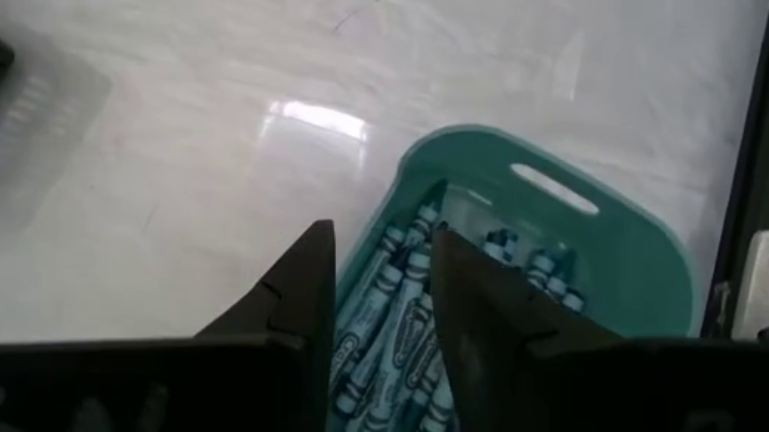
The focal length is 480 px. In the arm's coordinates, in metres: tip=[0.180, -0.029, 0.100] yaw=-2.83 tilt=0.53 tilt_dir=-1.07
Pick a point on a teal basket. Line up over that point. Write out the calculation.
Teal basket: at (543, 233)
Going straight down, the gripper lands at: (390, 245)
Gap right in the picture ≈ 0.064 m
Gap up in the picture ≈ 0.006 m
Picture right, in the arm's axes = (cos(yaw), sin(yaw)) = (cos(-2.83), sin(-2.83)) = (-0.952, -0.307)
Picture up, in the arm's axes = (-sin(yaw), cos(yaw)) = (0.307, -0.952)
Move = gap right × picture right + gap up × picture up = 0.064 × (-0.952, -0.307) + 0.006 × (0.307, -0.952) = (-0.059, -0.025) m
New position = tip + move = (0.180, -0.029) + (-0.059, -0.025) = (0.121, -0.054) m
Distance to move = √((-0.059)² + (-0.025)²) = 0.064 m
Lined up already (within 0.02 m)? 0.064 ≥ 0.02, so no
